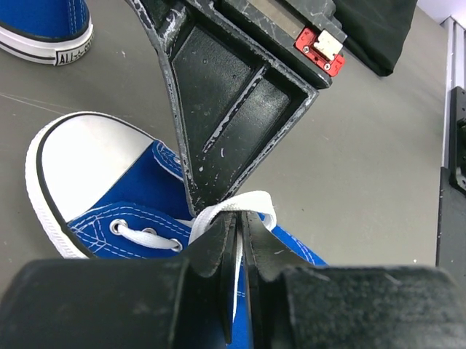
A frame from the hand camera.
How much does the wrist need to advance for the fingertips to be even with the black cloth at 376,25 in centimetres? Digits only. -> 33.8
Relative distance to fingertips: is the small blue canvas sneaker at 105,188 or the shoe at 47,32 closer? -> small blue canvas sneaker
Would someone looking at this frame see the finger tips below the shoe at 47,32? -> yes
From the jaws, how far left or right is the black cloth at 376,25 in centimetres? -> right by 19.2
